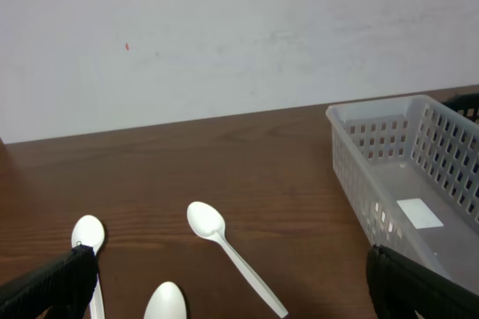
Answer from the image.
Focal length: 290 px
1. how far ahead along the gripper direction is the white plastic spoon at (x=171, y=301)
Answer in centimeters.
10.4
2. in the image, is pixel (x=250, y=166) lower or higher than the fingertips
higher
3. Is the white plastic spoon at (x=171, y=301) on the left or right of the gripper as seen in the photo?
left
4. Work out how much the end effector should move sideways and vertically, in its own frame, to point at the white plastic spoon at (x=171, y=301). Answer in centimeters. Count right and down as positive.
[-5.0, 15.5]
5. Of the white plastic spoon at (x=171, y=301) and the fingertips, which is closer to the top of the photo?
the fingertips
